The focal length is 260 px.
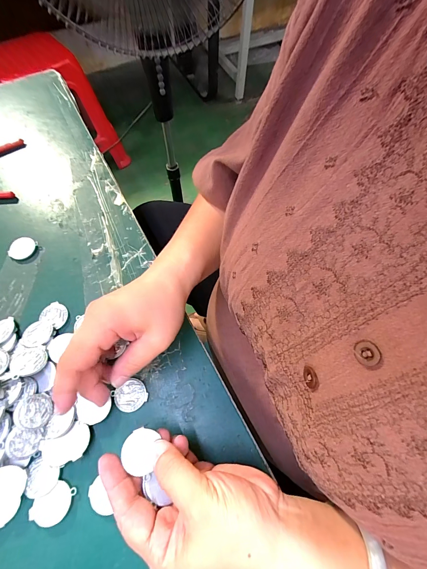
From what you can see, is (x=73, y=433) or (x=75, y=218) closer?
(x=73, y=433)

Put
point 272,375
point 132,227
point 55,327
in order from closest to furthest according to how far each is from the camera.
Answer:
point 272,375 → point 55,327 → point 132,227

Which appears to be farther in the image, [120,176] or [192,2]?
[120,176]

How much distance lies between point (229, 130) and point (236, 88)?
0.233 meters

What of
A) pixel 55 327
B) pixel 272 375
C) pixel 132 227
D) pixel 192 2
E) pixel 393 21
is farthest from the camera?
pixel 192 2

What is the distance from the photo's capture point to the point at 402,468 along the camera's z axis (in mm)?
123

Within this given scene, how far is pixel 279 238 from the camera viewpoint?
172 millimetres

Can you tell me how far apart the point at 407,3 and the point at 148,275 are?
21.8cm

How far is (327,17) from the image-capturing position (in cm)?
14.3

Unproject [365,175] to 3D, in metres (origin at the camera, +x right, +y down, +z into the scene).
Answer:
(0.080, -0.058, 0.139)

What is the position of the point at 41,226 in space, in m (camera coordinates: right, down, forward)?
(-0.218, -0.074, 0.335)

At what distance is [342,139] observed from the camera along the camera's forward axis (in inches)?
5.77

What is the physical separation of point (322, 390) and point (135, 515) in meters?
0.143

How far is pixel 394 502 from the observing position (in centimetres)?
12.8

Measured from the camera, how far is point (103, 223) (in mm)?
337

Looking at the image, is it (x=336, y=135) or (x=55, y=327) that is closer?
(x=336, y=135)

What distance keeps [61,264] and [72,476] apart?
0.215m

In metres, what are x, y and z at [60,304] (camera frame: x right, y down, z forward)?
(-0.168, 0.022, 0.289)

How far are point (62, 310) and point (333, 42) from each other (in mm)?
314

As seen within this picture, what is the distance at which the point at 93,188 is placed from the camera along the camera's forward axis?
0.362m

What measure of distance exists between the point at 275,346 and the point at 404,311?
8.0cm

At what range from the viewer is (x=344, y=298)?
5.77 inches

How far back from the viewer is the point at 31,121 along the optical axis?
0.418 metres
